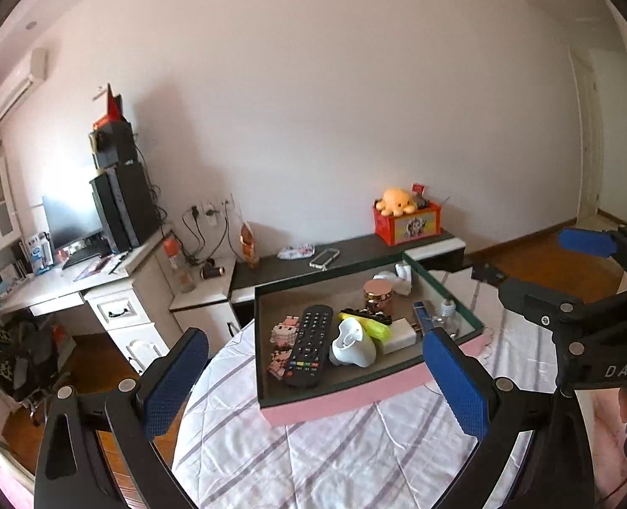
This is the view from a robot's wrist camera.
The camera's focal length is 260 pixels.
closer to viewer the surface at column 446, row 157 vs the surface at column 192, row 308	The surface at column 192, row 308
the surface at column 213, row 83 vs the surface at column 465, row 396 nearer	The surface at column 465, row 396
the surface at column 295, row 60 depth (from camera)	102.9 centimetres
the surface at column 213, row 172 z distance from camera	118.3 centimetres
